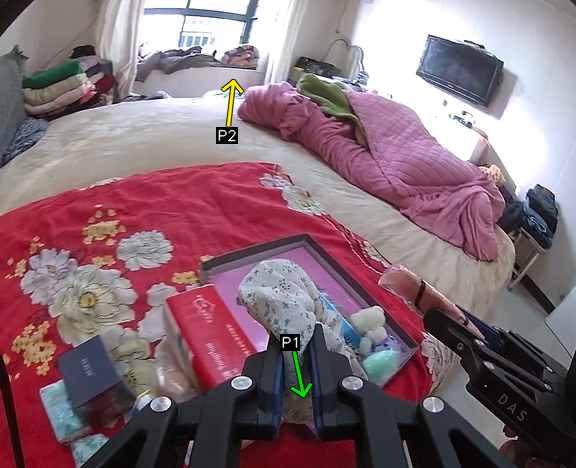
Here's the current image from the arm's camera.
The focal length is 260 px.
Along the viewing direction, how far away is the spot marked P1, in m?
about 0.10 metres
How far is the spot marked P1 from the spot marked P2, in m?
about 3.24 metres
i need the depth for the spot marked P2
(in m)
about 2.67 metres
